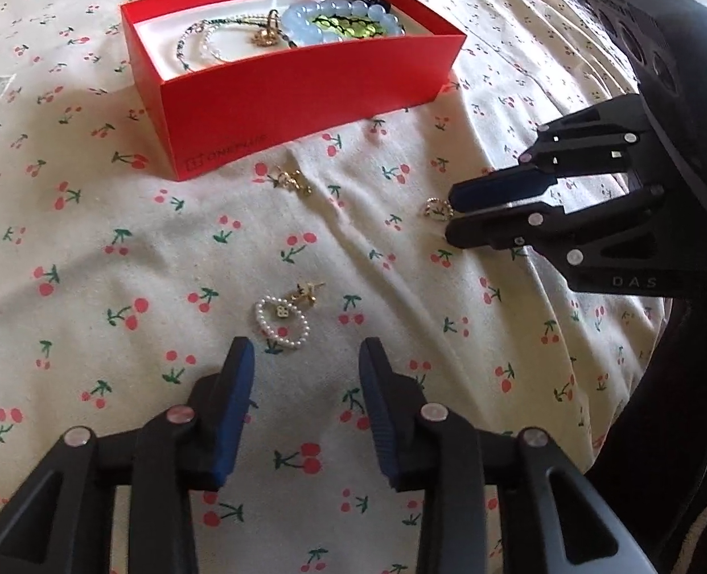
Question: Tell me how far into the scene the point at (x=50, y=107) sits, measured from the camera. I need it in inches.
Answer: 5 inches from the camera.

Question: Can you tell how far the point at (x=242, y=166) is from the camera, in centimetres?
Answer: Estimated at 16 centimetres.

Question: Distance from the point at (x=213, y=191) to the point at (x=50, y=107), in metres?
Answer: Just about 0.12 metres.

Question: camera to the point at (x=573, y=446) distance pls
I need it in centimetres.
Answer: Maybe 15 centimetres.

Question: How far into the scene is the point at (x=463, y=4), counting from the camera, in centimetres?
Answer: 32 centimetres or so.

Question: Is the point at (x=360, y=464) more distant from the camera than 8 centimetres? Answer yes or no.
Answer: yes

